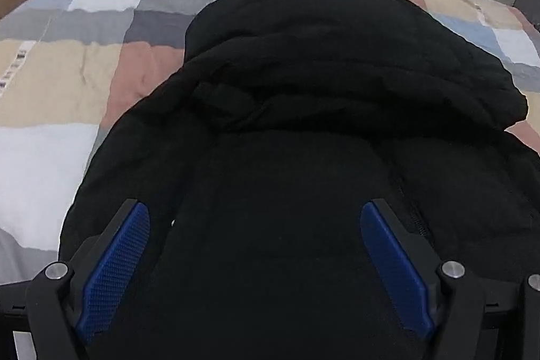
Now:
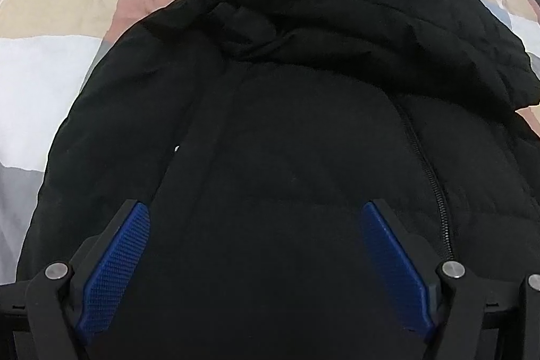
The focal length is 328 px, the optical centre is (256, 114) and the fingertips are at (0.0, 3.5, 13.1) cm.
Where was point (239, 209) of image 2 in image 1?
[232, 268]
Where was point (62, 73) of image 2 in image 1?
[66, 157]
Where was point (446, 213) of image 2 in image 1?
[433, 247]
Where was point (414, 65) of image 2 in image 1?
[391, 111]
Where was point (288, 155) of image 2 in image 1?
[275, 216]
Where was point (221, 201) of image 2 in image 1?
[215, 263]
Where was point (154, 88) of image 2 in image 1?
[149, 168]
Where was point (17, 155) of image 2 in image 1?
[33, 235]
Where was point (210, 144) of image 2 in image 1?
[203, 213]
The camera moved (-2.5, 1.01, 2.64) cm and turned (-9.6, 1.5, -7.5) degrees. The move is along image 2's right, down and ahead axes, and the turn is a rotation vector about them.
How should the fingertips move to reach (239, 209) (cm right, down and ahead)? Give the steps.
Same point in image 1: (232, 268)
Lens distortion: too large to triangulate
Depth ≈ 20.0 cm
Right of the camera ≈ -1.1 cm
Down from the camera ≈ 6.0 cm
Offset = (right, down, depth) - fingertips = (-1.1, 6.0, 20.0) - (0.0, 3.5, 13.1) = (-1.1, 2.5, 6.9) cm
Between the fingers? no
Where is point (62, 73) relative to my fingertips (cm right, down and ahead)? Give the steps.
Same point in image 1: (66, 157)
Lens distortion: too large to triangulate
Depth ≈ 28.6 cm
Right of the camera ≈ -19.5 cm
Down from the camera ≈ -4.1 cm
Offset = (right, down, depth) - fingertips = (-19.5, -4.1, 28.6) - (0.0, 3.5, 13.1) = (-19.5, -7.6, 15.5) cm
Between the fingers? no
